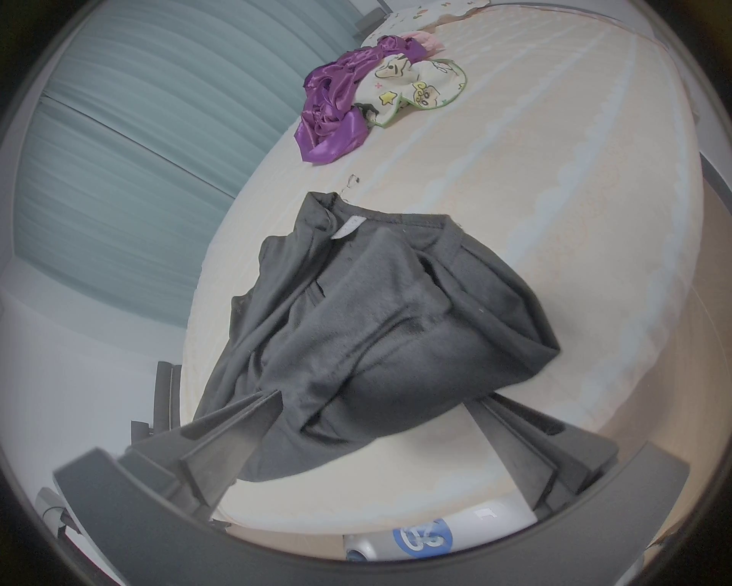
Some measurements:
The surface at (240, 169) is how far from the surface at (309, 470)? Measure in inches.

67.0 inches

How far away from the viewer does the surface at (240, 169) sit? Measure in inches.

45.1 inches

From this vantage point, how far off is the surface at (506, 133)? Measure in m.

0.109 meters

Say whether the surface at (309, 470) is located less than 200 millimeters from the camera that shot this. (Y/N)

Y

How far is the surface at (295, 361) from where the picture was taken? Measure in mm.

121 millimeters

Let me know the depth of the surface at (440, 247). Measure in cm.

11.0 centimeters

